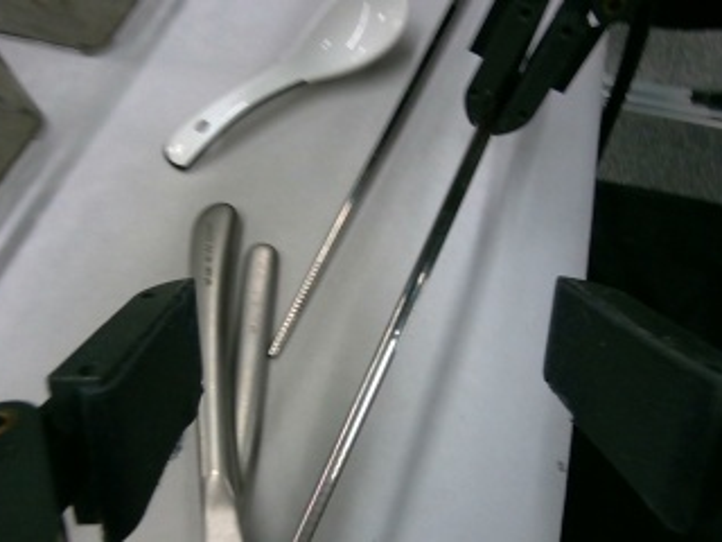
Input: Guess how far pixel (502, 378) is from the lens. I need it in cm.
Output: It's about 17.5 cm away.
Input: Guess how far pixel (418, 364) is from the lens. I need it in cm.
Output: It's about 17.6 cm away.
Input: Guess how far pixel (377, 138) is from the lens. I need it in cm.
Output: It's about 22.1 cm away.
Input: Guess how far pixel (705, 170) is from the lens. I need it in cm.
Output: It's about 106.5 cm away.
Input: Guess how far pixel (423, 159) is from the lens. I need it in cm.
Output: It's about 21.7 cm away.
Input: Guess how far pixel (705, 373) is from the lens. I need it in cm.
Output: It's about 6.3 cm away.
